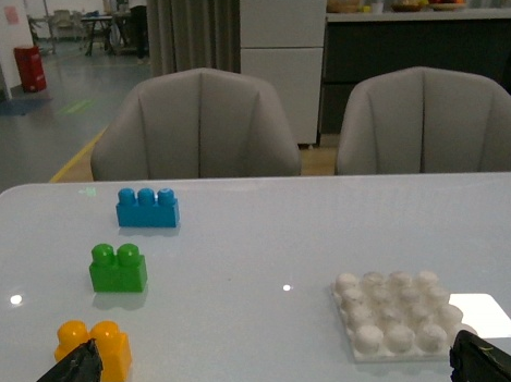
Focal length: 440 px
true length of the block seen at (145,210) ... 4 inches.
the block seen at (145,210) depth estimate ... 28 inches.
